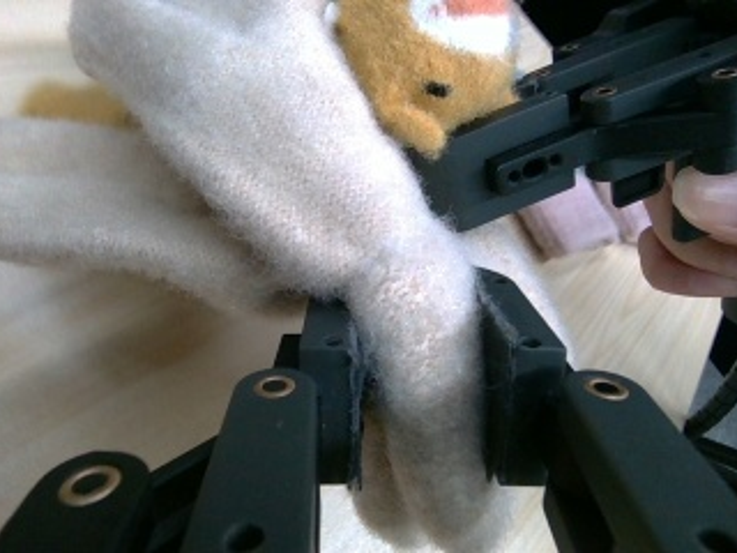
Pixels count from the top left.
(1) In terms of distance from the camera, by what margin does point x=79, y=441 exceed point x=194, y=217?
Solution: 1.7 inches
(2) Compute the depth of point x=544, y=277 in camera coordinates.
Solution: 11.3 inches
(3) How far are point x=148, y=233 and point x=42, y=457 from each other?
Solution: 3.3 inches
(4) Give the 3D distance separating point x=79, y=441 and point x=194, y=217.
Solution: 3.4 inches
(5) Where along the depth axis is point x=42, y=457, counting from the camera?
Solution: 5.3 inches
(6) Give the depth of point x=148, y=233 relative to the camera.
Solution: 3.7 inches
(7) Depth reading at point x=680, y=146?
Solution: 4.0 inches
